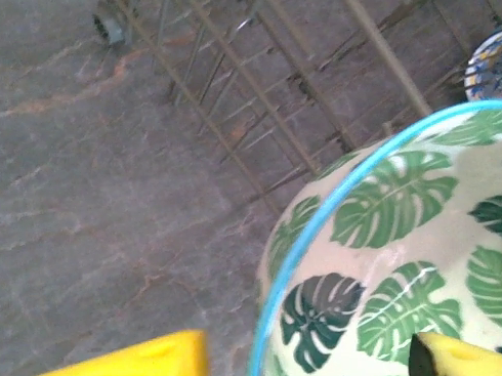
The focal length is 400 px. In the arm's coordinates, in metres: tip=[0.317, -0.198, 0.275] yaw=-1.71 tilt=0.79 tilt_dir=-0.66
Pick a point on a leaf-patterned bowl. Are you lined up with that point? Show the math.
Leaf-patterned bowl: pixel (386, 250)
Spot straight below the gripper: (166, 312)
Offset right in the picture ≈ 0.051 m
Offset up in the picture ≈ 0.029 m
Picture right, in the arm's axes = (cos(yaw), sin(yaw)) = (cos(-1.71), sin(-1.71)) = (-0.139, -0.990)
Picture up, in the arm's axes = (-sin(yaw), cos(yaw)) = (0.990, -0.139)
Move = offset right × picture right + offset up × picture up = 0.051 × (-0.139, -0.990) + 0.029 × (0.990, -0.139) = (0.022, -0.055) m
Target = tip + move = (0.317, -0.198) + (0.022, -0.055) = (0.339, -0.253) m
Distance to move = √(0.022² + (-0.055)²) = 0.059 m
Lined up (within 0.02 m)? 0.059 ≥ 0.02, so no
